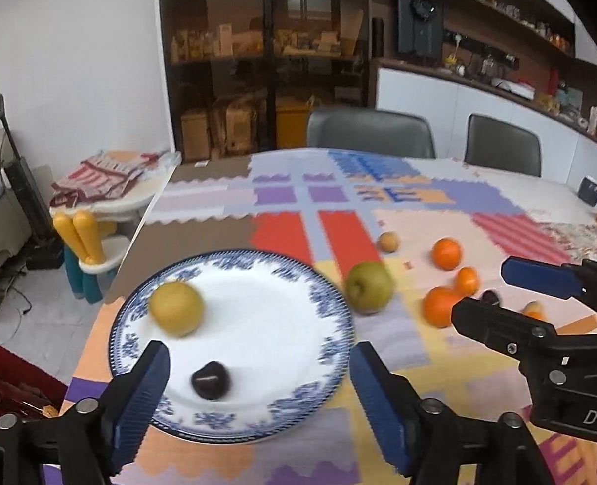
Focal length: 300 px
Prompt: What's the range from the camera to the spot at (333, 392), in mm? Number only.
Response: 213

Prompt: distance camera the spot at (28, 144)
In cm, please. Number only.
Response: 119.3

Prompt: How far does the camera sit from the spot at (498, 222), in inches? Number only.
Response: 18.5

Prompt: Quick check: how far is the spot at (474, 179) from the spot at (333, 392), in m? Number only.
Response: 0.644

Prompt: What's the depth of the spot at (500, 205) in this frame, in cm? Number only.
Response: 53.2

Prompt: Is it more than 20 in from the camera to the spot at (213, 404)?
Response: No.

